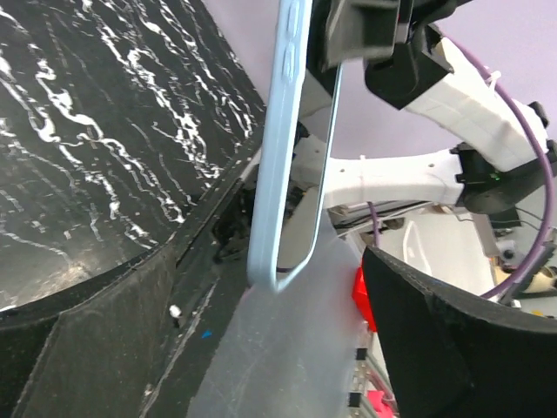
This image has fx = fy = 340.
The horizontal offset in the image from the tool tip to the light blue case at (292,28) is 0.009m right.
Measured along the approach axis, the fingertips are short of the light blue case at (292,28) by 0.041m.
